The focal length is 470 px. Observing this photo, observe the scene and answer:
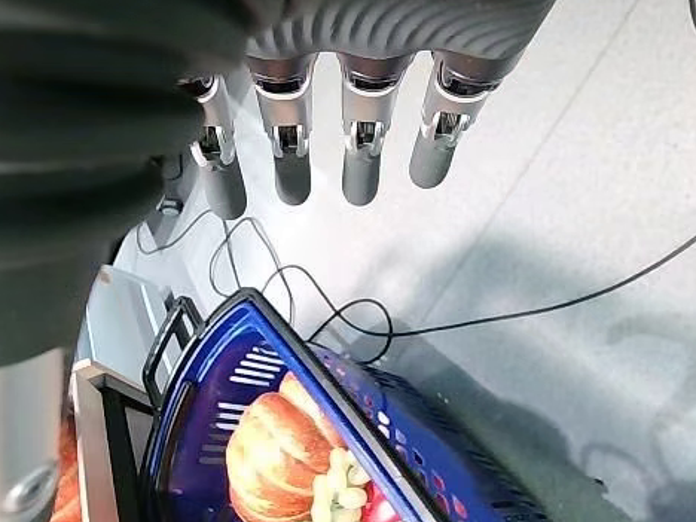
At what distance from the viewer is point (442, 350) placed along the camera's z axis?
0.827 metres

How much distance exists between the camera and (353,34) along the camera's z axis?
0.085 m

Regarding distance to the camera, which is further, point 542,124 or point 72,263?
point 542,124

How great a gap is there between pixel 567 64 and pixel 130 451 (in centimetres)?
88.7

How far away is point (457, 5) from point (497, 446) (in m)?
0.743

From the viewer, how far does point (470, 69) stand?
0.429ft

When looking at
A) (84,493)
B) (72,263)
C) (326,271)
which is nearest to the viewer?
(72,263)

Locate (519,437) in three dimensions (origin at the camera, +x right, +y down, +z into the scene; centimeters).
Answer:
(25.2, 26.2, 69.9)

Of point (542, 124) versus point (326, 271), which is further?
point (326, 271)

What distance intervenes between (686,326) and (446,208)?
0.419 meters

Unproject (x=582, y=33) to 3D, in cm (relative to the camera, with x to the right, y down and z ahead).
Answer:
(37.3, -36.1, 83.5)

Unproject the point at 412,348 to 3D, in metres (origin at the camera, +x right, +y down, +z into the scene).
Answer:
(0.117, 0.162, 0.869)

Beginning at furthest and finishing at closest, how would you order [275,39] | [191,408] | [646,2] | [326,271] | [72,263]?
[326,271] > [646,2] > [191,408] > [275,39] > [72,263]

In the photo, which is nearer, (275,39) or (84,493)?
(275,39)

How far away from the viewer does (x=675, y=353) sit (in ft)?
2.014

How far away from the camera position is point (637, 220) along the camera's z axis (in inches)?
27.18

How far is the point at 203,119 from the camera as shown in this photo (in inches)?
2.83

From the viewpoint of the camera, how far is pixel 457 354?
806 mm

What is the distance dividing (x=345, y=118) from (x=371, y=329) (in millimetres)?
810

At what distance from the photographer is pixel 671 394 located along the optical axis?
60.2cm

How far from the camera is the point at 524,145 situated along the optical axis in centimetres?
84.2

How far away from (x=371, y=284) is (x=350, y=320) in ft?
0.285

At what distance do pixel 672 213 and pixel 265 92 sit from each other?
693 millimetres
